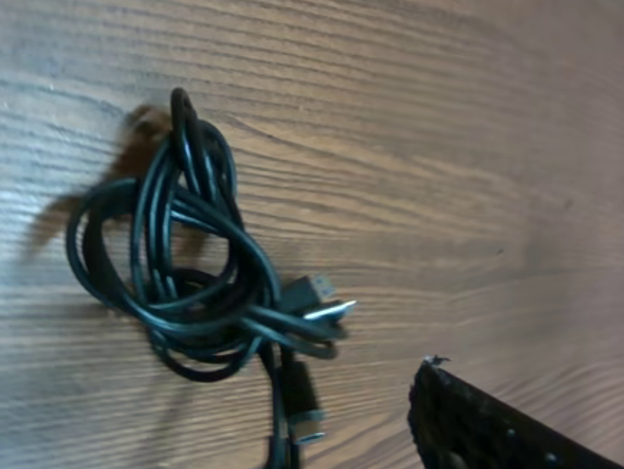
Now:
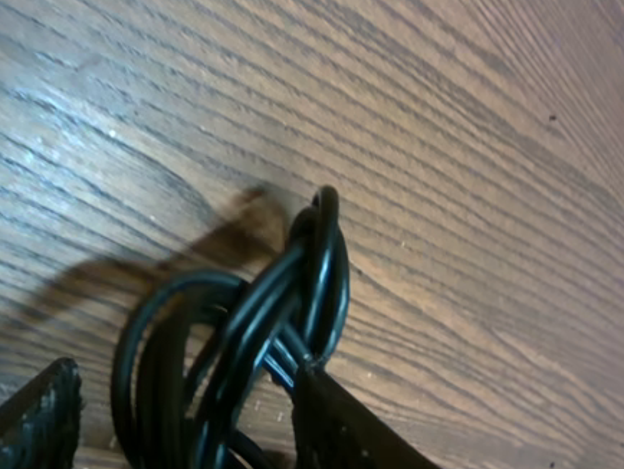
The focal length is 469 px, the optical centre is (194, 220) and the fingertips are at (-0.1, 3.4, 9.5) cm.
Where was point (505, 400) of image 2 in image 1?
[436, 208]
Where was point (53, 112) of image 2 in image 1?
[8, 85]
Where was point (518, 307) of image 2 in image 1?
[424, 133]
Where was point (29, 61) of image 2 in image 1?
out of view
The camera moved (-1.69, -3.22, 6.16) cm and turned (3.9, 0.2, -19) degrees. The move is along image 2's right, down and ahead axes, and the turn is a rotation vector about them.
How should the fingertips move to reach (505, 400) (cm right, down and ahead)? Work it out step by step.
Match in image 1: (436, 208)
Lens distortion: small
Corrected for the turn = (436, 208) rotated by (-3.9, -0.2, 19) degrees = (421, 319)
Shift in x = 421 - 505 = -84 px
Pixels from centre = 421 - 194 = 227 px
Depth = (focal length * move right - pixels from centre * move ahead) / shift = (469 * (-1.69) - 227 * 6.16) / (-84) = (-792.61 - 1398.32) / (-84) = -2190.93 / (-84) = 26.1 cm
Right of the camera ~ 17.6 cm
Down from the camera ~ 10.1 cm
From the fingertips = (right, down, depth) - fingertips = (17.6, 10.1, 26.1) - (-0.1, 3.4, 9.5) = (17.7, 6.7, 16.6) cm
Would closing now pinch that exact spot? no
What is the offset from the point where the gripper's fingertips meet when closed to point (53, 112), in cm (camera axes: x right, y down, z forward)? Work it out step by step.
Match in image 1: (8, 85)
Lens distortion: small
Corrected for the turn = (8, 85) rotated by (-3.9, -0.2, 19) degrees = (58, 66)
Shift in y = 66 - 112 = -46 px
Pixels from centre = 66 - 220 = -154 px
Depth = (focal length * move down - pixels from centre * move ahead) / shift = (469 * (-3.22) - (-154) * 6.16) / (-46) = (-1510.18 - (-948.64)) / (-46) = -561.54 / (-46) = 12.2 cm
Right of the camera = (x - centre x) * depth / focal length = (53 - 194) * 12.2 / 469 = -3.7 cm
Down from the camera = (y - centre y) * depth / focal length = (112 - 220) * 12.2 / 469 = -2.8 cm
From the fingertips = (right, down, depth) - fingertips = (-3.7, -2.8, 12.2) - (-0.1, 3.4, 9.5) = (-3.6, -6.2, 2.7) cm
Would closing now pinch that exact spot? no
